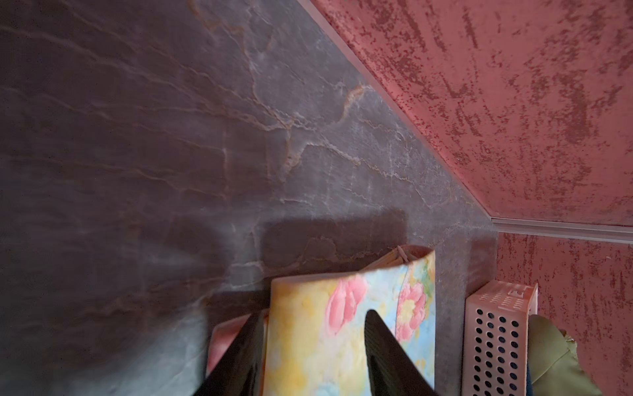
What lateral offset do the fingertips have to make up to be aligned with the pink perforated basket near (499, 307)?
The horizontal offset in the image from the tool tip to the pink perforated basket near (499, 307) is 12.1 inches to the right.
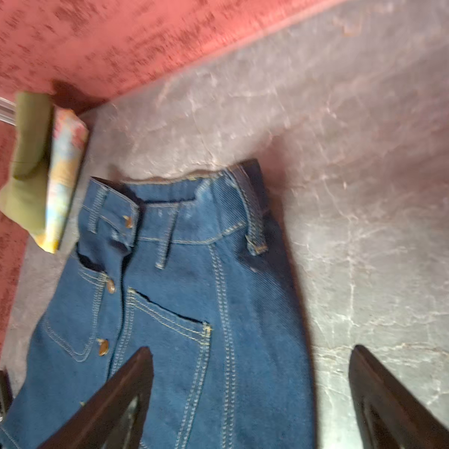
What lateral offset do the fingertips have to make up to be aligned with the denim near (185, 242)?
The horizontal offset in the image from the tool tip to the denim near (185, 242) is 2.5 inches to the left.
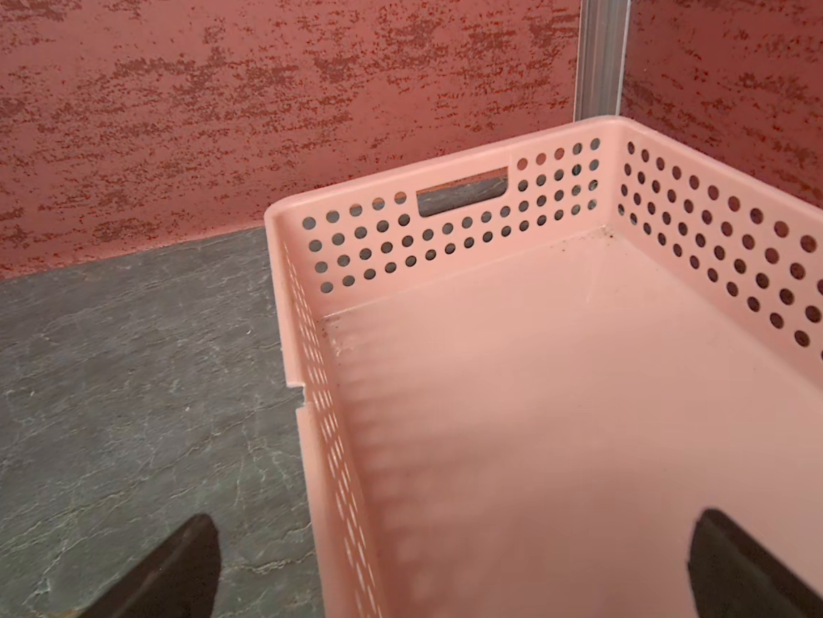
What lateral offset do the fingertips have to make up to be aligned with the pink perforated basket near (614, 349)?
The horizontal offset in the image from the tool tip to the pink perforated basket near (614, 349) is 3.8 inches to the right.
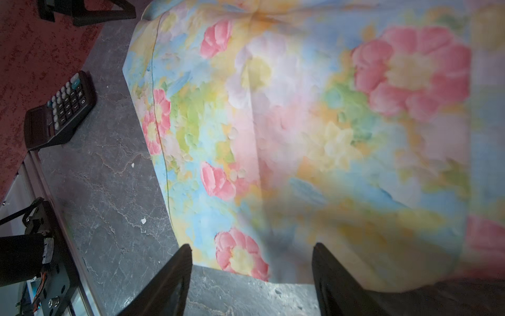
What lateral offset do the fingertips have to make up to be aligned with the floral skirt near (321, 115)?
The horizontal offset in the image from the tool tip to the floral skirt near (321, 115) is 1.6 inches to the right.
